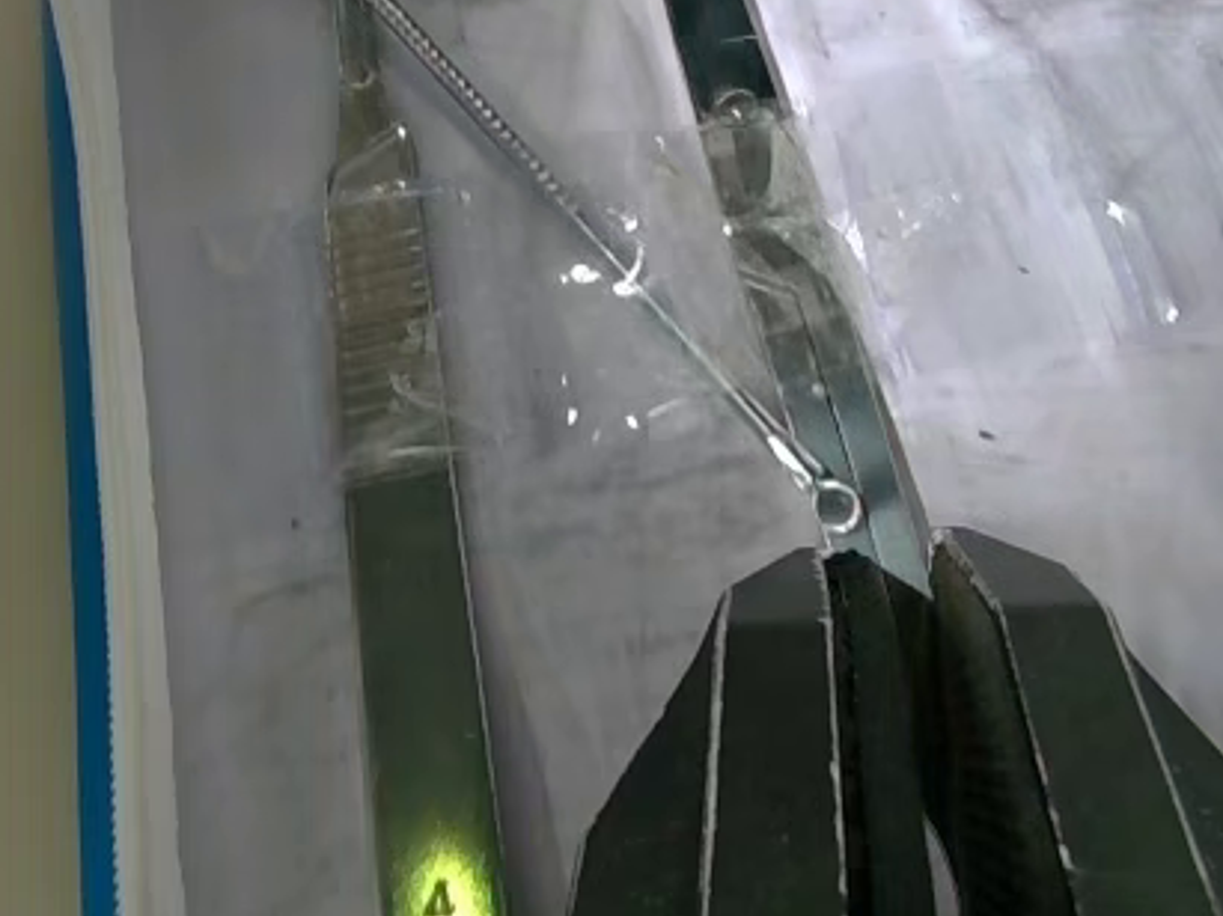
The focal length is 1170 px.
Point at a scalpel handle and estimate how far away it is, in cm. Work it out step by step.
Location: (412, 605)
Edges: (353, 588), (466, 578)
Size in pixels = √((466 - 353)² + (588 - 578)²) = 113 px
Physical size ≈ 1.1 cm
Distance = focal length · physical size / size in pixels = 1170 · 1.1 / 113 = 11.4 cm
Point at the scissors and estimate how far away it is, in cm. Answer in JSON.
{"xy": [775, 278], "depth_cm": 12.8}
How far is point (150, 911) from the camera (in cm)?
10.6
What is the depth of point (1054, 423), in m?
0.124
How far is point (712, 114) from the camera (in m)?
0.137
